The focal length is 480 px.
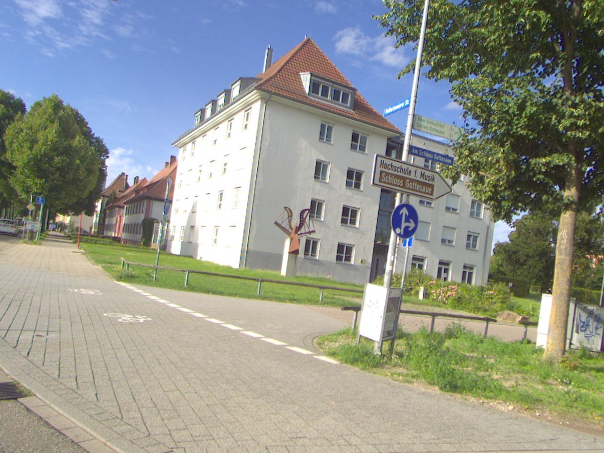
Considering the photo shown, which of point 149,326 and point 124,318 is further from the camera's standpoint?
point 124,318

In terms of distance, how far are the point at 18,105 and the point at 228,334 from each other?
235 feet

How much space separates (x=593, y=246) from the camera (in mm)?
67673

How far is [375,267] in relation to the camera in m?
38.0

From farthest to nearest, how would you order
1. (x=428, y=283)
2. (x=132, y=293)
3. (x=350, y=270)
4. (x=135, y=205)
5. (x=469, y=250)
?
(x=135, y=205) > (x=469, y=250) > (x=350, y=270) > (x=428, y=283) > (x=132, y=293)

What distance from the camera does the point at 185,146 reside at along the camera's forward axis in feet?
170

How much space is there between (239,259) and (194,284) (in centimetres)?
1440

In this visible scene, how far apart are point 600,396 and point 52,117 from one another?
40768mm

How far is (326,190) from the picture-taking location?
35.2 m

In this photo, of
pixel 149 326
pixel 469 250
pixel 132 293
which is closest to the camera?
pixel 149 326

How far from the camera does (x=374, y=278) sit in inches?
1495

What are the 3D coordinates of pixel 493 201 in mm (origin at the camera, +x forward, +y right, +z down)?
(10463, 4167, -531)

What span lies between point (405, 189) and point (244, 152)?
90.7 ft

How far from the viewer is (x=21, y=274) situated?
14851mm

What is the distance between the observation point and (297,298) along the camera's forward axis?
17.9m

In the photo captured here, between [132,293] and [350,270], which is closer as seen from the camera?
[132,293]

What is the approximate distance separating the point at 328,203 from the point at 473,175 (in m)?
24.7

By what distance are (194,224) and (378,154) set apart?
37.7 meters

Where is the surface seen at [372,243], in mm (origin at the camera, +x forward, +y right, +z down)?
(36988, 5406, 1302)

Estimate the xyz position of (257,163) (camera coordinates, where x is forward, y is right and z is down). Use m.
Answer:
(32.74, -2.92, -4.02)

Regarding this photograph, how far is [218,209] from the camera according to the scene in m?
38.5

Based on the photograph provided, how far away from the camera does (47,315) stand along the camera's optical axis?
8416mm
